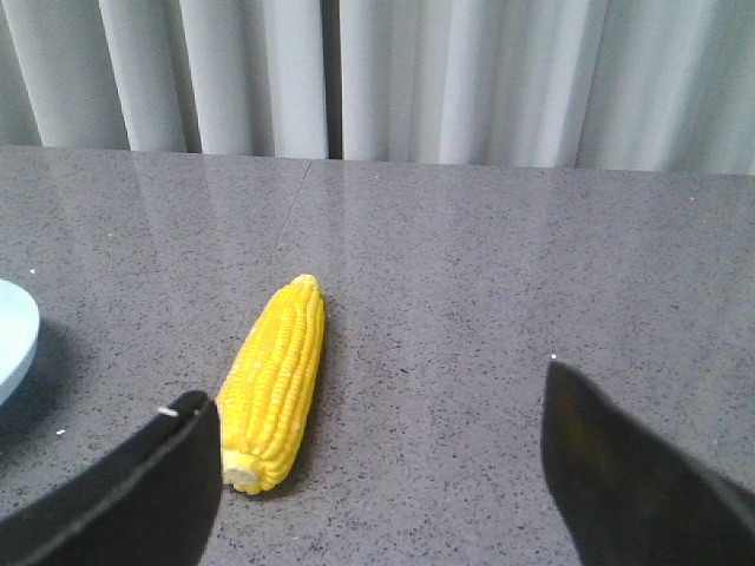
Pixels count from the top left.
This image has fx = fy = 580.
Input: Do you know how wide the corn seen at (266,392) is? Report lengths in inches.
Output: 1.9
